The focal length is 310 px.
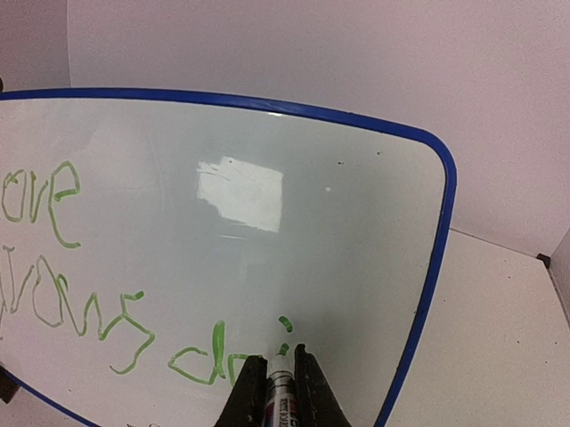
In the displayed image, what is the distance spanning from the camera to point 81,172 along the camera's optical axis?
0.14 m

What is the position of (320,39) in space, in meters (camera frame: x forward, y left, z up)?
(0.408, -0.062, 0.262)

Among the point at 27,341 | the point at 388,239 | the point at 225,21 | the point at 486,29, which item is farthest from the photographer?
the point at 225,21

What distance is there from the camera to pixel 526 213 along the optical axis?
405 millimetres

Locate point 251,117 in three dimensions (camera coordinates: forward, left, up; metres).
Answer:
(0.124, 0.011, 0.040)

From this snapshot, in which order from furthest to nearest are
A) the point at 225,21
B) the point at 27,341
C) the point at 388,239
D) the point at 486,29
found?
the point at 225,21 → the point at 486,29 → the point at 27,341 → the point at 388,239

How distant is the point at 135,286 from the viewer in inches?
5.33

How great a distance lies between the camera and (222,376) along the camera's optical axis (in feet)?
0.44

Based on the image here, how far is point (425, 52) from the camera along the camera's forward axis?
14.15 inches

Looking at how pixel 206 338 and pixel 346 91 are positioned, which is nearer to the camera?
pixel 206 338

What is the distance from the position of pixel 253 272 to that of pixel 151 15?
58.7 cm

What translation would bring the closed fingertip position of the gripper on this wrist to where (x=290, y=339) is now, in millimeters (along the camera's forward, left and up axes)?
(37, -3, -5)

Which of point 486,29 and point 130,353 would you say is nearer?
point 130,353

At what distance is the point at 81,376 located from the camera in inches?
5.65

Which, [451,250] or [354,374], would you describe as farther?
[451,250]

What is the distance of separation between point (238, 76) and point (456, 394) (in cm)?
53.8

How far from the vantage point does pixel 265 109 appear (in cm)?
12.4

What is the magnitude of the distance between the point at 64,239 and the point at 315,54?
1.377 feet

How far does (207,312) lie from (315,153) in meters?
0.09

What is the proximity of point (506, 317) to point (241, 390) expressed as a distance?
380 millimetres

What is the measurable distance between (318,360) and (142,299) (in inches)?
3.50

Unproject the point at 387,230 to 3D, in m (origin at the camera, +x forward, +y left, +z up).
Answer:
(0.123, -0.046, -0.007)

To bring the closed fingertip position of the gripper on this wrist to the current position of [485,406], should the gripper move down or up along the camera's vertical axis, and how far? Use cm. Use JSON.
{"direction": "down", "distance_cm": 12.9}

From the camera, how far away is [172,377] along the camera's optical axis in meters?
0.14

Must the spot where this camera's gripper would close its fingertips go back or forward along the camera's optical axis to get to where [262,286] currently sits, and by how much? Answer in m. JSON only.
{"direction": "forward", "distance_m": 0.036}

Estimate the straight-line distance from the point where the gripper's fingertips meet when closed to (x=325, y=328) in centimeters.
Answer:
3.9

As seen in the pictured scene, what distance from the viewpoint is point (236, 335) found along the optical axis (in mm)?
132
